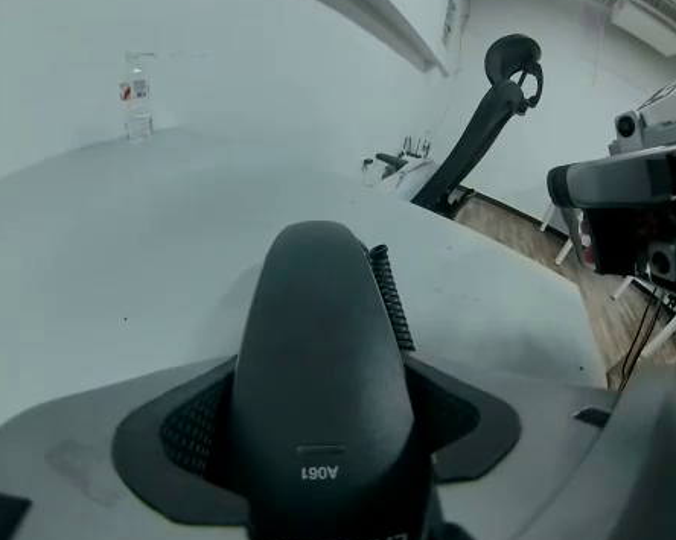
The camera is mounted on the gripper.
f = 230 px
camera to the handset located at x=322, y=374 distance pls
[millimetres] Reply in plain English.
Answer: The depth of the handset located at x=322, y=374 is 87 millimetres.
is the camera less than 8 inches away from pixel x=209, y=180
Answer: No.
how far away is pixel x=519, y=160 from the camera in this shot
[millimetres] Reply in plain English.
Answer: Pixel x=519, y=160 lies at roughly 2330 millimetres from the camera.
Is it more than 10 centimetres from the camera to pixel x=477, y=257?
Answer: Yes.
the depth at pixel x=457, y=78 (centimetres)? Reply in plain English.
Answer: Pixel x=457, y=78 appears at a camera distance of 218.3 centimetres.
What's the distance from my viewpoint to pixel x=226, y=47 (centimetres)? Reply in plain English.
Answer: From the viewpoint of this photo, pixel x=226, y=47 is 48.3 centimetres away.
